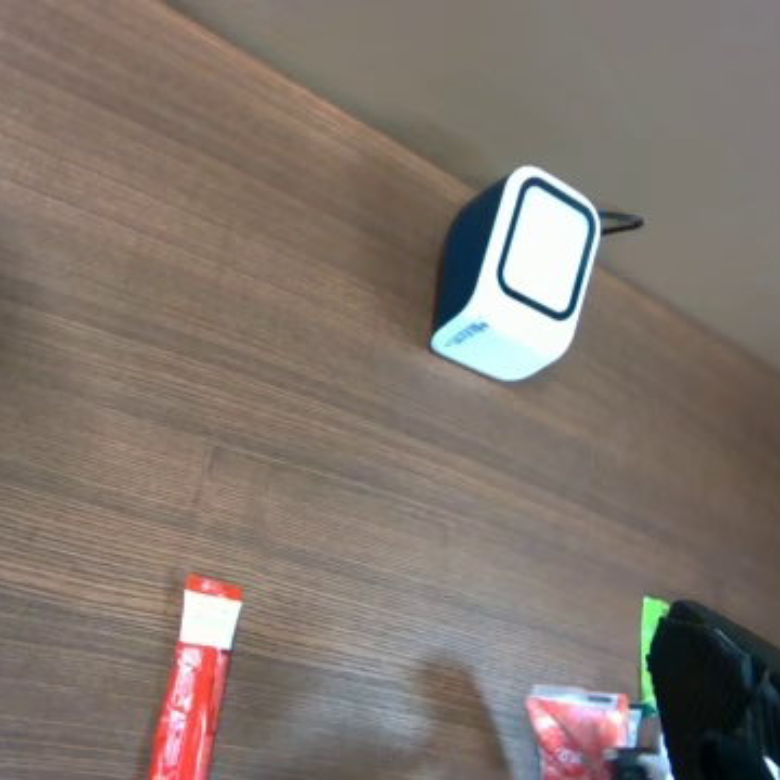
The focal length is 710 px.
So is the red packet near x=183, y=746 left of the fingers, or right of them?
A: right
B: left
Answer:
B: left
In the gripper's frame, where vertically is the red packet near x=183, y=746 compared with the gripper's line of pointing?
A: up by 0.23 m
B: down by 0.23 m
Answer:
B: down by 0.23 m
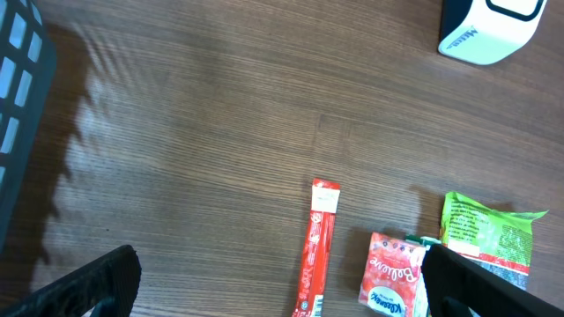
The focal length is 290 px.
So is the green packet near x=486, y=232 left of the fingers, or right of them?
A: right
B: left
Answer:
A: right
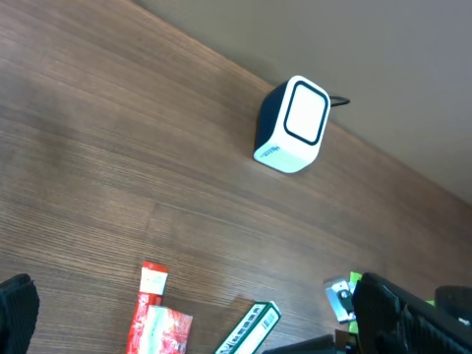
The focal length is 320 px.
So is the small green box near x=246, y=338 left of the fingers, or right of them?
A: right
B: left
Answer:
A: right
